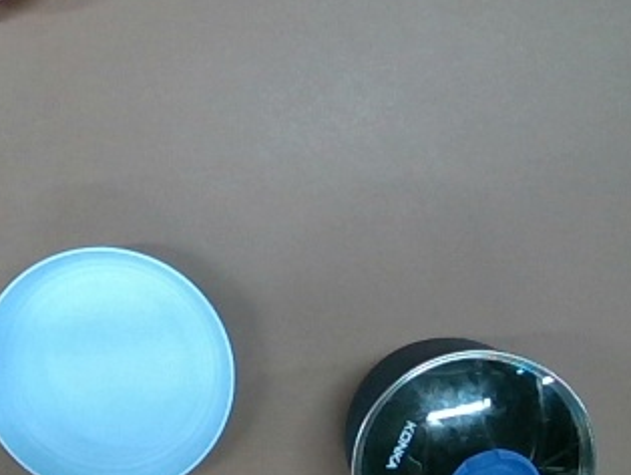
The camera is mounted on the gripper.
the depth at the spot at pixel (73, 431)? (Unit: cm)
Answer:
59.4 centimeters.
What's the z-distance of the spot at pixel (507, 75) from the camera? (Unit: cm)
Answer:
That's 61.2 centimeters.
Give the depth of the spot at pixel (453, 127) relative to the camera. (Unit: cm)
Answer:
I'd say 61.1 centimeters.
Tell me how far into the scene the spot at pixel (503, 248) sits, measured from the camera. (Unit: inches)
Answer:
24.4 inches.
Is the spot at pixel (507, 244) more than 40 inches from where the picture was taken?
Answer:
nope
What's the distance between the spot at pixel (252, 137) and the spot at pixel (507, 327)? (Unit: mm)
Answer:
It comes to 246 millimeters.
